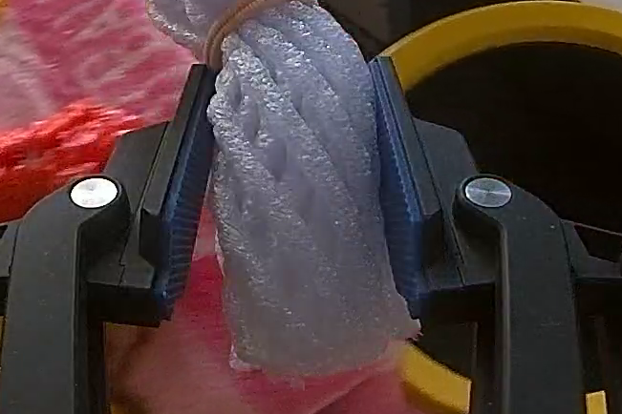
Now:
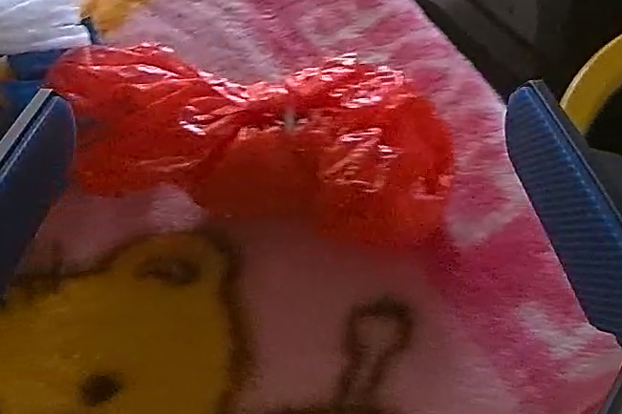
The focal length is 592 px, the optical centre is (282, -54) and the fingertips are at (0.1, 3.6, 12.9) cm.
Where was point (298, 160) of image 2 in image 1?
[36, 191]
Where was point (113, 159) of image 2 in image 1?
out of view
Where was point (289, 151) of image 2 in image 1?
[30, 184]
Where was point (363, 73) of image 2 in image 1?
[89, 116]
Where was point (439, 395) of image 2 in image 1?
[175, 385]
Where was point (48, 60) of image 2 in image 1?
out of view
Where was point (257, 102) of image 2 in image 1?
[10, 146]
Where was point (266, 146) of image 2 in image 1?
[13, 181]
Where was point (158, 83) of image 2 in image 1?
out of view
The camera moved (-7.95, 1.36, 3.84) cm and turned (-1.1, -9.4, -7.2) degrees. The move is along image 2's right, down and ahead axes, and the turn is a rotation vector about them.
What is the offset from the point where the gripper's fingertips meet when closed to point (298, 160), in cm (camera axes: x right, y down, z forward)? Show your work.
In image 1: (36, 191)
Lens distortion: too large to triangulate
Depth ≈ 18.3 cm
Right of the camera ≈ 0.5 cm
Down from the camera ≈ 7.0 cm
Offset = (right, down, depth) - fingertips = (0.5, 7.0, 18.3) - (0.1, 3.6, 12.9) = (0.4, 3.4, 5.4) cm
Would the fingertips close on that exact spot? no
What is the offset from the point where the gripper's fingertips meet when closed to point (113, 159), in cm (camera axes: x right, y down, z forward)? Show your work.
In image 1: out of view, so can't triangulate
Depth ≈ 19.2 cm
Right of the camera ≈ -6.0 cm
Down from the camera ≈ 7.5 cm
Offset = (right, down, depth) - fingertips = (-6.0, 7.5, 19.2) - (0.1, 3.6, 12.9) = (-6.1, 3.9, 6.3) cm
Would the fingertips close on that exact spot? no
